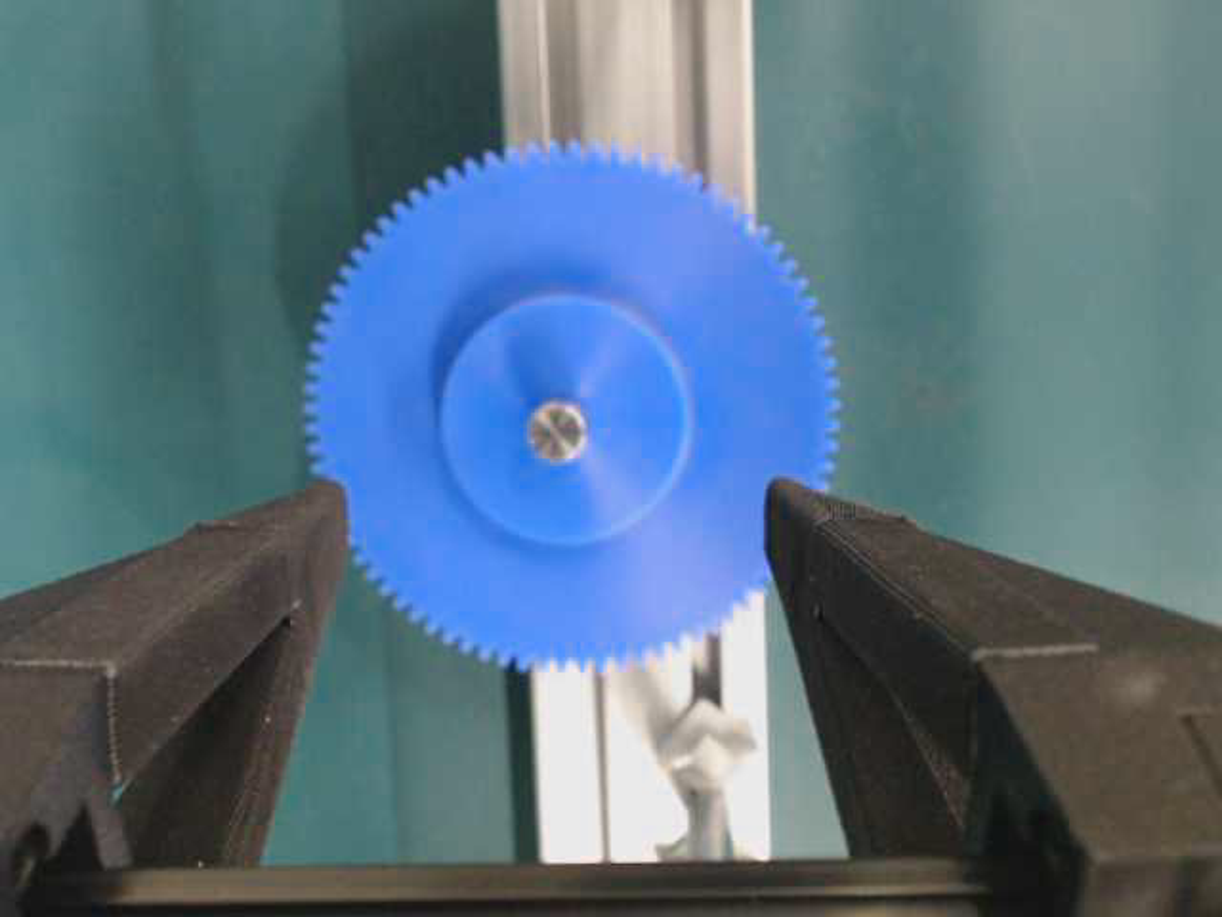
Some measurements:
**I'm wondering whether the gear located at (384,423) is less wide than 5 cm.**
No

